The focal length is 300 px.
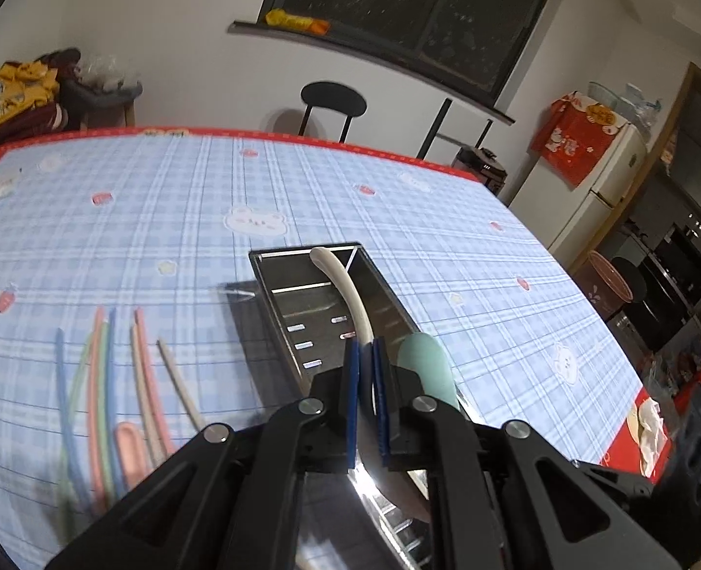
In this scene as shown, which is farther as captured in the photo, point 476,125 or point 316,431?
point 476,125

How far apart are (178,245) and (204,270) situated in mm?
41

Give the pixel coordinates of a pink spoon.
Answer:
[128,449]

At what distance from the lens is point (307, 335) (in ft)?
0.73

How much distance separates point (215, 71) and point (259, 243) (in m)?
1.02

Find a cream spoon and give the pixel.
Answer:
(345, 290)

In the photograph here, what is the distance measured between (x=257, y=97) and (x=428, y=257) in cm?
104.7

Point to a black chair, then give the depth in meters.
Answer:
(333,102), 0.937 meters

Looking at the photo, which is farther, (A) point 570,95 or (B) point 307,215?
(A) point 570,95

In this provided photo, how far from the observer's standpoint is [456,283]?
334mm

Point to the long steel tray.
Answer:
[284,312]

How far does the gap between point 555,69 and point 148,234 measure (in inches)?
82.77

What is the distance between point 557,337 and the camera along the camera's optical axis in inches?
13.00

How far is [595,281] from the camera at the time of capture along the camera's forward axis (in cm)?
78.1

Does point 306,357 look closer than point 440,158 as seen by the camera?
Yes

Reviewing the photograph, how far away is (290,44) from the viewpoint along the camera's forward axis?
84.9 cm

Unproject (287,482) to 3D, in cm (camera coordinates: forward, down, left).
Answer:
(5.4, 4.3, 1.4)

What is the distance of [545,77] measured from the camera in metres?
1.19

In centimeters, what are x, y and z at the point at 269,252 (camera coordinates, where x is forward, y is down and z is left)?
(21.2, -2.3, 5.9)

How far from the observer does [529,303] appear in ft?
1.19

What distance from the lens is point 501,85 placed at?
1328 millimetres
